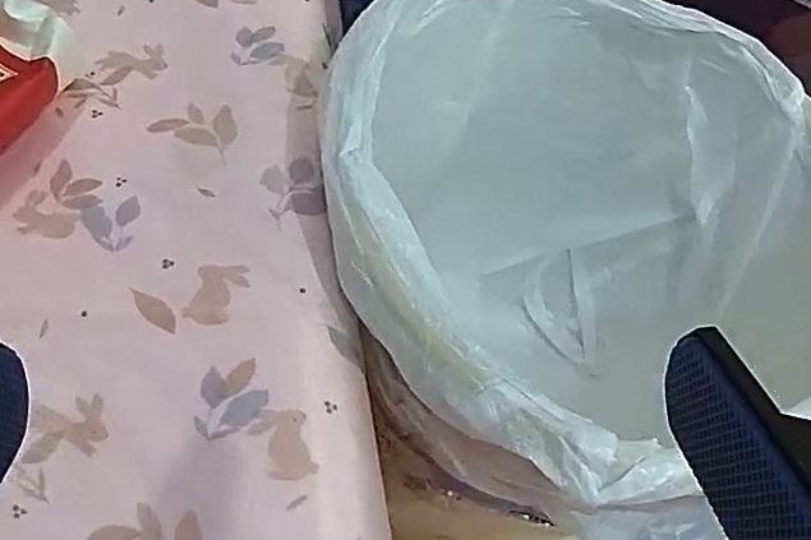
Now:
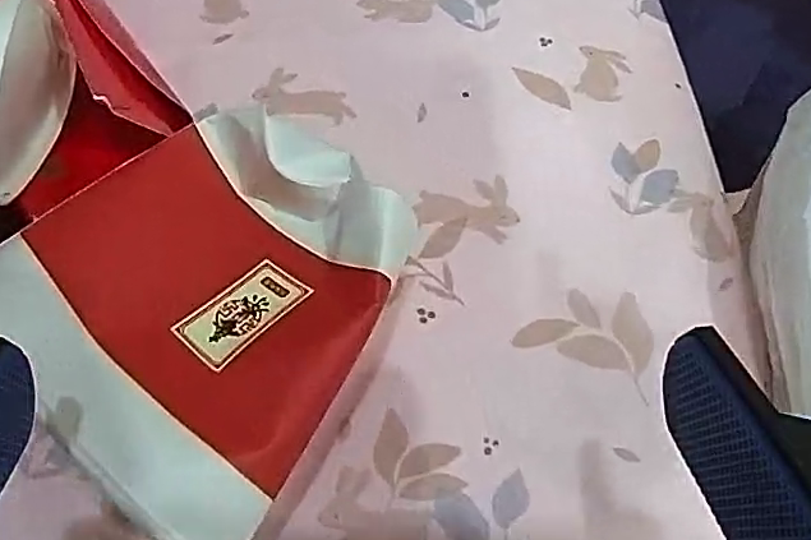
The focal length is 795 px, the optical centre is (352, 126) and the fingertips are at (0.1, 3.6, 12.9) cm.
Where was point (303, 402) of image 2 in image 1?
out of view
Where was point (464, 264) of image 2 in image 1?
[126, 89]
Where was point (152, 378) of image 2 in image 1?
out of view
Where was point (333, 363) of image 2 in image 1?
[16, 101]
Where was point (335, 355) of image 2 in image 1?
[16, 96]
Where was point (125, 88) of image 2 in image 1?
out of view
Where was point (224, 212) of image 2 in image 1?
out of view
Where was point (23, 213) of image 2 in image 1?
out of view
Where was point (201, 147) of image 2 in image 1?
out of view
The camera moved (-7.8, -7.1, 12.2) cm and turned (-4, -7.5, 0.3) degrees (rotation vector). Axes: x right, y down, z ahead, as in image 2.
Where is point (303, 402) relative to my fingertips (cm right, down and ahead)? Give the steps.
Same point in image 1: out of view, so can't triangulate
Depth ≈ 14.1 cm
Right of the camera ≈ -0.9 cm
Down from the camera ≈ 5.1 cm
Offset = (right, down, depth) − fingertips = (-0.9, 5.1, 14.1) − (0.1, 3.6, 12.9) = (-1.0, 1.5, 1.2) cm
Between the fingers? maybe
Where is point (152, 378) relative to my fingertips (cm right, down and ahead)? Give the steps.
Same point in image 1: out of view, so can't triangulate
Depth ≈ 14.0 cm
Right of the camera ≈ -3.7 cm
Down from the camera ≈ 4.7 cm
Offset = (right, down, depth) − fingertips = (-3.7, 4.7, 14.0) − (0.1, 3.6, 12.9) = (-3.8, 1.1, 1.1) cm
Between the fingers? maybe
